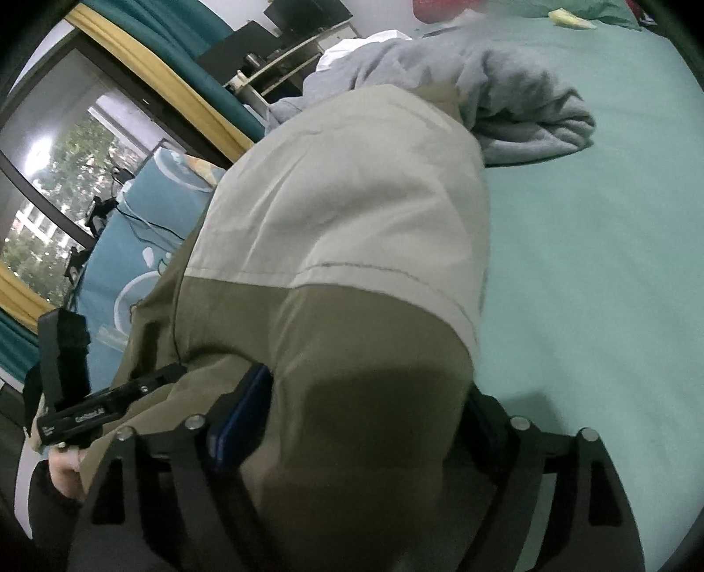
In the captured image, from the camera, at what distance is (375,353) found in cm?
7.9

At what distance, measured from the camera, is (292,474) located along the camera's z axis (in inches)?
2.74

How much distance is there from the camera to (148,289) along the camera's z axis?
0.673 metres

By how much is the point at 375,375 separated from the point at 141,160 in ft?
11.318

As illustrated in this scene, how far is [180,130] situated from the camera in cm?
113.4

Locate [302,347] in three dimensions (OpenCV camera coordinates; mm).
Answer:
(-18, 17, 90)

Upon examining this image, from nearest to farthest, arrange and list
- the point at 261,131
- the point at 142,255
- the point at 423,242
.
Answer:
the point at 423,242 → the point at 142,255 → the point at 261,131

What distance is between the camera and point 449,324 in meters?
0.084

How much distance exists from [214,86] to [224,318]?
1510mm

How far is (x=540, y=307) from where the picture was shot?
0.123 m

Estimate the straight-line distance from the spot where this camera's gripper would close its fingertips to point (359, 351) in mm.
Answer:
53

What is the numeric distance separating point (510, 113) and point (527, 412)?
207mm

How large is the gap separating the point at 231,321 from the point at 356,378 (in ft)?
0.276

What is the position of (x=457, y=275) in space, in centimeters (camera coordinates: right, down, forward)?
(3.7, -0.8, 9.3)

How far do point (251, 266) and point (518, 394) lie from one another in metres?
0.145

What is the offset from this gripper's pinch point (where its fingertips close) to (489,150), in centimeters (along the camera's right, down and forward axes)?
(10.6, -15.3, 4.6)

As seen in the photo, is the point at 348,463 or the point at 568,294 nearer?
the point at 348,463

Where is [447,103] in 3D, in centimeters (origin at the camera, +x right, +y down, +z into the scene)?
(6.1, -12.7, 13.7)

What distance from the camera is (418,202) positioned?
0.097m

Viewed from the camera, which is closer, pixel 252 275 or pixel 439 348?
pixel 439 348

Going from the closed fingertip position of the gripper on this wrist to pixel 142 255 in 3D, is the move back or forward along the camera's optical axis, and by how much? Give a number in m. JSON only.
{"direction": "forward", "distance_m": 0.524}

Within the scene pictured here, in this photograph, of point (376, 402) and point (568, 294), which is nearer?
point (376, 402)

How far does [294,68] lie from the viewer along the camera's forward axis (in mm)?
1106

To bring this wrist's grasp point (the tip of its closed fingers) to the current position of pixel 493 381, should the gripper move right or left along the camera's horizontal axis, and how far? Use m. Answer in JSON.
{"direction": "right", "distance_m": 0.068}

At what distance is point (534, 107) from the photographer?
0.134m

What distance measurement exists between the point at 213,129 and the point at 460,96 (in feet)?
4.818

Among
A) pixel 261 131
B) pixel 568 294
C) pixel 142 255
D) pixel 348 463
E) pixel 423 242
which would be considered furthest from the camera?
pixel 261 131
